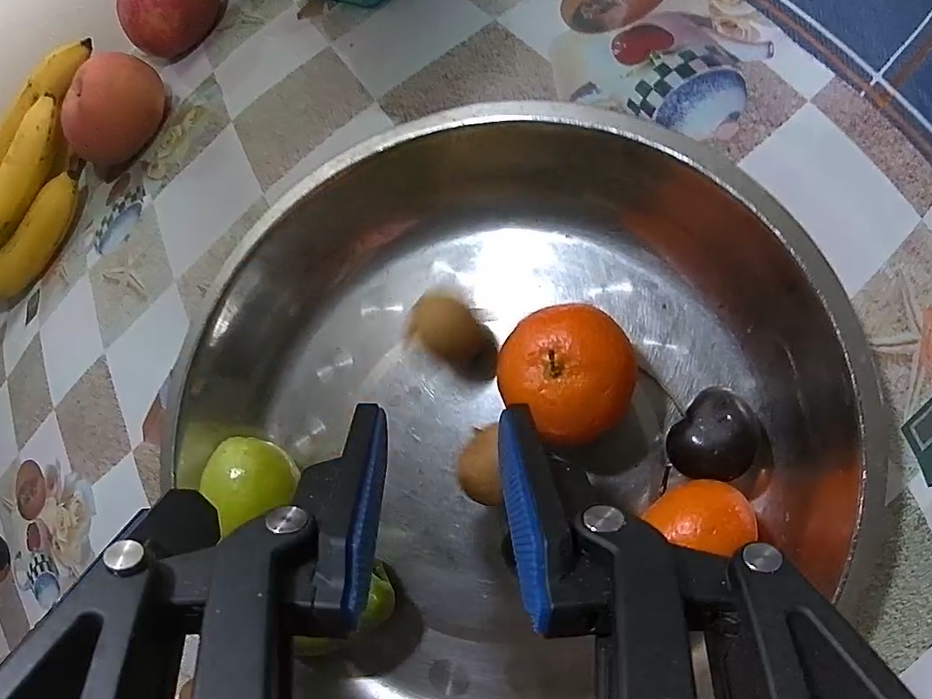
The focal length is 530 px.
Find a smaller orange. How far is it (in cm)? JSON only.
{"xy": [708, 515], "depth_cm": 10.9}
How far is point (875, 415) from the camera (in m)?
0.097
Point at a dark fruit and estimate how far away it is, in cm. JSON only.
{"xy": [717, 436], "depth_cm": 12.4}
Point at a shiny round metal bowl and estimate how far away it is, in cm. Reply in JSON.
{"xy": [529, 209], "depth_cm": 17.8}
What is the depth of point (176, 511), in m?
0.115
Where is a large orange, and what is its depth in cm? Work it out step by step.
Position in the image: (568, 362)
Endpoints: (518, 324), (621, 417)
Size in pixels = sqrt((621 - 518)^2 + (417 - 324)^2) = 139 px
Physical size ≈ 3.8 cm
Depth = focal length * physical size / size in pixels = 530 * 3.8 / 139 = 14.5 cm
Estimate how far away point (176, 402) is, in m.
0.180
